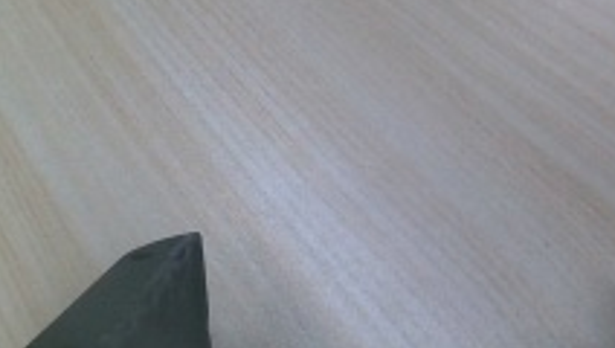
Pixel column 219, row 297 sits 11.1 centimeters from the camera.
Pixel column 216, row 216 sits 12.1 centimeters from the camera.
Pixel column 410, row 303 sits 10.7 centimeters from the camera.
Pixel column 462, row 10 sits 14.8 centimeters from the camera.
Pixel column 448, row 76 sits 13.6 centimeters from the camera.
Pixel column 416, row 207 sits 11.8 centimeters from the camera.
